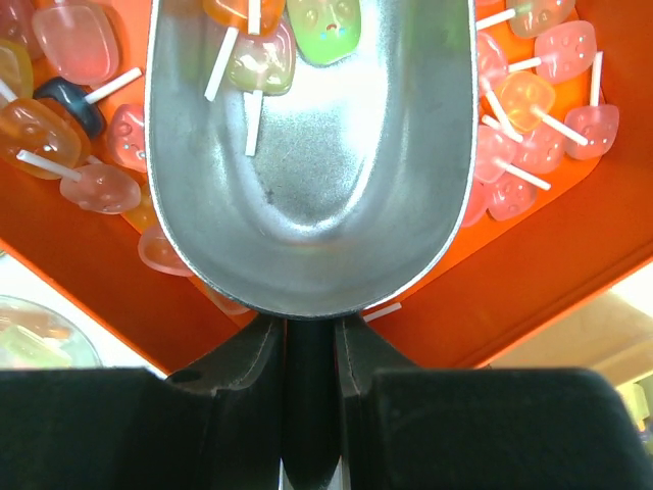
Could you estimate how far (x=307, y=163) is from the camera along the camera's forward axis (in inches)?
4.77

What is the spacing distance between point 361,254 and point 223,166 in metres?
0.05

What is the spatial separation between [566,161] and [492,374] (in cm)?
16.7

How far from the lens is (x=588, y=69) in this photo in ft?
0.50

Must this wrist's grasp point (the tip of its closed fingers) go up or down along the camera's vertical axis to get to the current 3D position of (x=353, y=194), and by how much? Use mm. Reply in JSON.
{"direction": "up", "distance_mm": 36}

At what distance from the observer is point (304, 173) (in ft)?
0.40

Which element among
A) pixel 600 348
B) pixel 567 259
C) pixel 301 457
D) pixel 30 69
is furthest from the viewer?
pixel 600 348

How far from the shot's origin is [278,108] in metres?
0.12

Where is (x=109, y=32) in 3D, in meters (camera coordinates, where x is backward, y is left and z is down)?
(-0.124, 0.069, -0.067)

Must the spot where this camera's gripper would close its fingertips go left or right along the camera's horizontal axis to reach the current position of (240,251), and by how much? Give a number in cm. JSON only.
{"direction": "left", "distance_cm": 1.8}

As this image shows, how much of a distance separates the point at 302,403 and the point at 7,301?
0.14m

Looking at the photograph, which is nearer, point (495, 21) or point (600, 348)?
point (495, 21)

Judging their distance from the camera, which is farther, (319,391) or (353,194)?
(353,194)

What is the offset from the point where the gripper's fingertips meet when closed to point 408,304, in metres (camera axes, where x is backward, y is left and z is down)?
(-0.033, -0.042, 0.007)

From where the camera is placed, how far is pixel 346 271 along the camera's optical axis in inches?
4.46

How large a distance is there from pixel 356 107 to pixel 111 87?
0.08 m

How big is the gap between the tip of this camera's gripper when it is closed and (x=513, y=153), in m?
0.10

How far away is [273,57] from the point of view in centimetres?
10.9

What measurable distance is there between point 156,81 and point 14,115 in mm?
51

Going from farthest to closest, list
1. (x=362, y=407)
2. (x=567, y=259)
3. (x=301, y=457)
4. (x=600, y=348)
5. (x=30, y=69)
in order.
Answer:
1. (x=600, y=348)
2. (x=567, y=259)
3. (x=30, y=69)
4. (x=301, y=457)
5. (x=362, y=407)

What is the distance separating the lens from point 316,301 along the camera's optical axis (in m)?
0.11

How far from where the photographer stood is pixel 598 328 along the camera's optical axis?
0.18m

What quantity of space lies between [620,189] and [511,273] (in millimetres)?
53

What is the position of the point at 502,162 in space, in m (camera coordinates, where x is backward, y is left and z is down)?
(-0.158, -0.069, -0.033)

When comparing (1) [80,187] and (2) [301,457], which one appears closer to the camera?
(2) [301,457]

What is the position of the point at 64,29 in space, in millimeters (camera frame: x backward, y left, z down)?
(-119, 79, -65)

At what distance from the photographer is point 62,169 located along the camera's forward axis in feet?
0.38
